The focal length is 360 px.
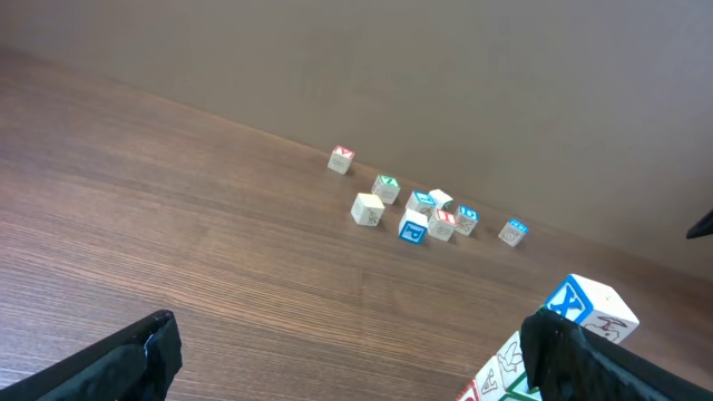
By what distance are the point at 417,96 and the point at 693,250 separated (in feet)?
2.212

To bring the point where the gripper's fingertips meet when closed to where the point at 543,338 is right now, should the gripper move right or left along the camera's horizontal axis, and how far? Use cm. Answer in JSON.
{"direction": "right", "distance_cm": 4.7}

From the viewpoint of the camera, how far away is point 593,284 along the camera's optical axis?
220 millimetres

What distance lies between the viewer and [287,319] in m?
0.301

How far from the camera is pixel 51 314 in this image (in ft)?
0.771

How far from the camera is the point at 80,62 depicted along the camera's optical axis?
559 mm

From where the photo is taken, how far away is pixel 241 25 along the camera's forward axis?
530 millimetres

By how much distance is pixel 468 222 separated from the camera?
540 millimetres

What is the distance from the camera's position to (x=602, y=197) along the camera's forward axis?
67.7 centimetres

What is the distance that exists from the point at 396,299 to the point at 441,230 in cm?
16.7

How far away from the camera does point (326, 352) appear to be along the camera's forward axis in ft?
0.944

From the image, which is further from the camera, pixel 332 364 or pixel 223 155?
pixel 223 155

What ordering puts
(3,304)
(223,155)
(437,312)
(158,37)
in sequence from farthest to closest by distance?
(158,37) > (223,155) > (437,312) > (3,304)

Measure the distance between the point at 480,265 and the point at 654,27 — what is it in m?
0.438

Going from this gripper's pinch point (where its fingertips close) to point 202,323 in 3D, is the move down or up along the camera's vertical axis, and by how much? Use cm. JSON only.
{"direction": "down", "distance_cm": 5.8}

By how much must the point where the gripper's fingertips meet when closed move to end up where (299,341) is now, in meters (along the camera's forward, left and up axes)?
(0.192, 0.046, -0.078)

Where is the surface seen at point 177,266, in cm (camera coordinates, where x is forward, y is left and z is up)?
(30.5, 15.3, -5.6)

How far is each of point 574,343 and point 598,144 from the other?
0.670 meters

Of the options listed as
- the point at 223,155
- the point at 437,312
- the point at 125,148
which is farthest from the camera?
the point at 223,155

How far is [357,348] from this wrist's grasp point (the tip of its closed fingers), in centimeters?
22.5

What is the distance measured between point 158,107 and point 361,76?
0.311 m

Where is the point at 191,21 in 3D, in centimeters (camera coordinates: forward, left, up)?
(52.9, 24.7, 26.5)

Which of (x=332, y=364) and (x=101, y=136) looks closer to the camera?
(x=332, y=364)

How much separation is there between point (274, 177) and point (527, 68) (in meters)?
0.420

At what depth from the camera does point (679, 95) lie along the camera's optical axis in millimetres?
577

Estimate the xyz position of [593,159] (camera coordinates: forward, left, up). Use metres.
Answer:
(0.637, -0.416, 0.074)
